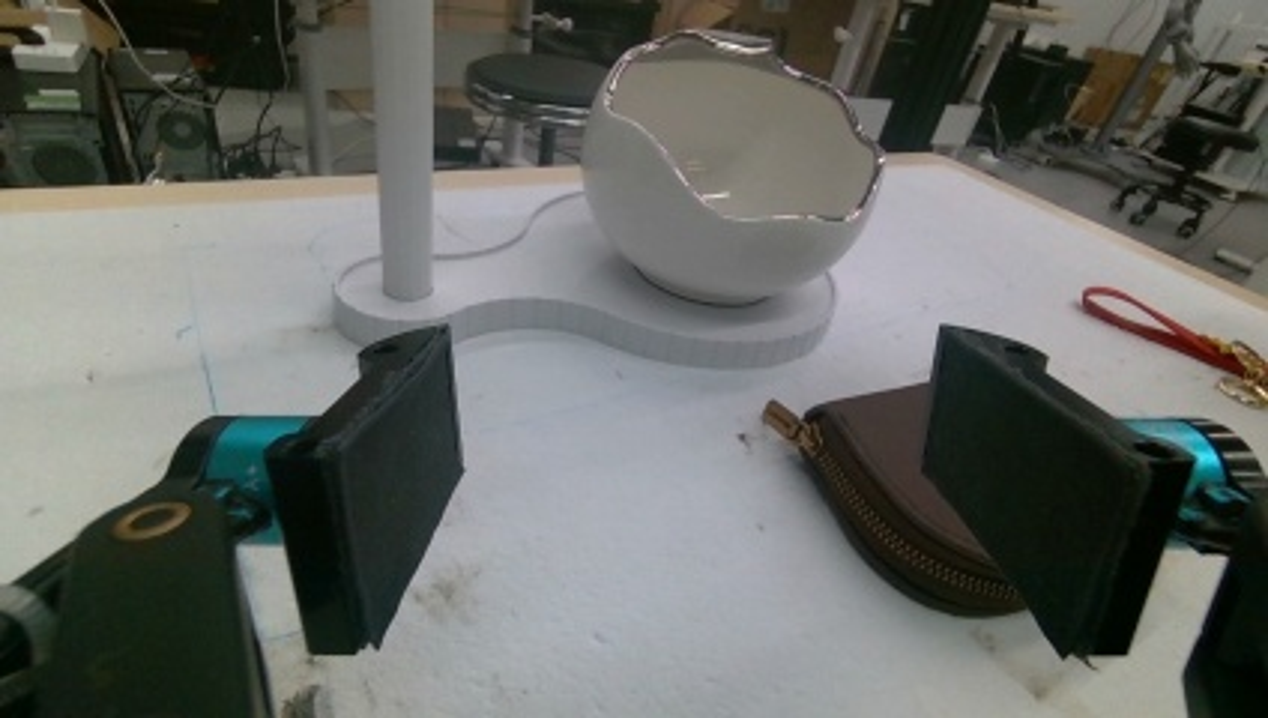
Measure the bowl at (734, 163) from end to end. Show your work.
Physical size ≈ 12.6 cm
Opposite edges: (602, 89), (844, 254)
Size in the image = √((844 - 602)² + (254 - 89)²) = 293 px
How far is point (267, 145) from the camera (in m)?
1.85
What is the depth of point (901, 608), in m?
0.20
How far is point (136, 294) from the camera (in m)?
0.26
